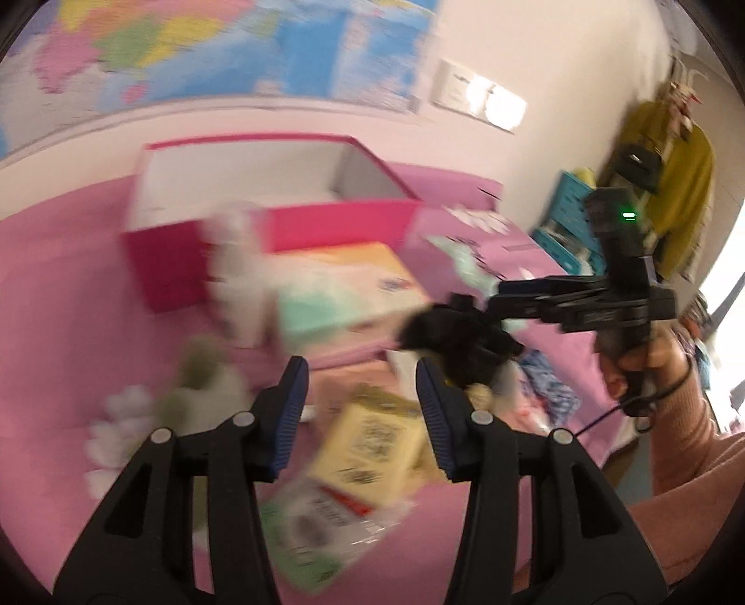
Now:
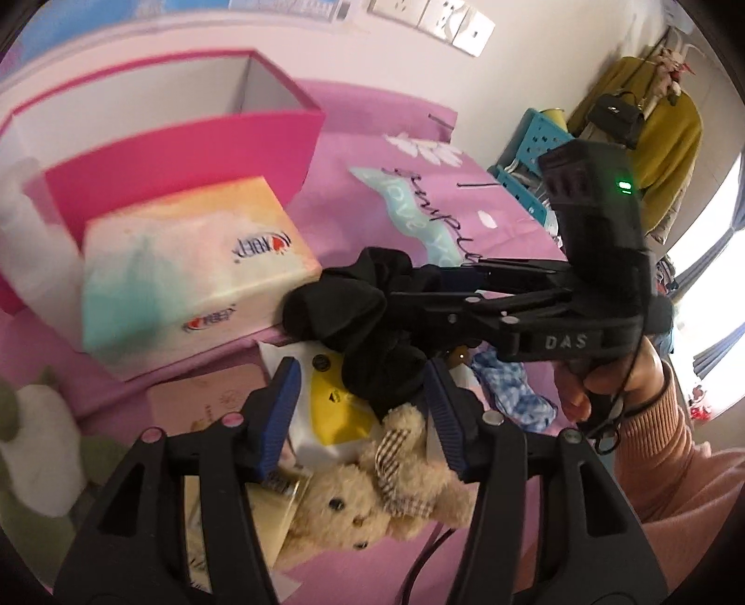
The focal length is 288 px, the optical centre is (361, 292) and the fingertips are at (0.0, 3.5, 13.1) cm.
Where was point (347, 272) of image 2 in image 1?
[445, 305]
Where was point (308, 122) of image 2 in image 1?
[409, 207]
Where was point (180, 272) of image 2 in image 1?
[351, 295]
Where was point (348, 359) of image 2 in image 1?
[445, 357]
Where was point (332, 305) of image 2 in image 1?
[439, 322]
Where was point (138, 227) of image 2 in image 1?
[313, 265]
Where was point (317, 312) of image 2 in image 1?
[430, 326]
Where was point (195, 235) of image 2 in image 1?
[355, 274]
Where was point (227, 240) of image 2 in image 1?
[375, 280]
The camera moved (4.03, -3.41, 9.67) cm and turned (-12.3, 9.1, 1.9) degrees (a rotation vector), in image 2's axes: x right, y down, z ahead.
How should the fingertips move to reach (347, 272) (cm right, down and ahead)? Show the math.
Match in image 1: (445, 305)
Lens distortion: small
Corrected for the turn = (445, 305) rotated by (12.3, -9.1, -1.9) degrees = (397, 241)
Disparity in x = 397 - 347 = 50 px
Pixels from centre = 397 - 361 = 36 px
Depth = (focal length × move right - pixels from centre × move ahead) / disparity = (288 × 4.03 - 36 × 9.67) / 50 = (1160.64 - 348.12) / 50 = 812.52 / 50 = 16.3 cm
Right of the camera = (x - centre x) × depth / focal length = (347 - 361) × 16.3 / 288 = -0.8 cm
Down from the camera = (y - centre y) × depth / focal length = (272 - 292) × 16.3 / 288 = -1.1 cm
From the fingertips = (right, down, depth) - fingertips = (-0.8, -1.1, 16.3) - (0.0, 3.5, 13.1) = (-0.8, -4.6, 3.2) cm
Is that point where the fingertips would close? no
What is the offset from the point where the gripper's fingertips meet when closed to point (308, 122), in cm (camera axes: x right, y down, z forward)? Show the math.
Match in image 1: (409, 207)
Lens distortion: too large to triangulate
Depth by eye ≈ 16.3 cm
Right of the camera ≈ -3.5 cm
Down from the camera ≈ -11.2 cm
From the fingertips = (right, down, depth) - fingertips = (-3.5, -11.2, 16.3) - (0.0, 3.5, 13.1) = (-3.5, -14.7, 3.2) cm
Is that point where the fingertips would close? no
